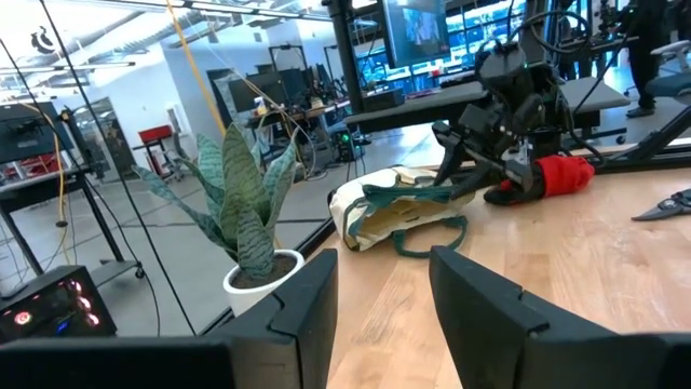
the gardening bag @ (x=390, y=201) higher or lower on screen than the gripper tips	higher
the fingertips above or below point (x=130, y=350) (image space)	above
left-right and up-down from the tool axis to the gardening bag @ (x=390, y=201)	5.1 cm right, then 12.9 cm down
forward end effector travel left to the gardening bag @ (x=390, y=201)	39.5 cm
